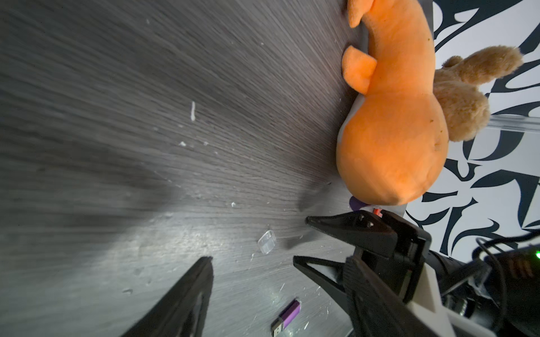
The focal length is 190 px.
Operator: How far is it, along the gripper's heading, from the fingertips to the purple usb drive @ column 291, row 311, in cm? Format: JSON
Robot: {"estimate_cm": 6.7}
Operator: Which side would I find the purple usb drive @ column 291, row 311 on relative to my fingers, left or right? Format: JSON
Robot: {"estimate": "right"}
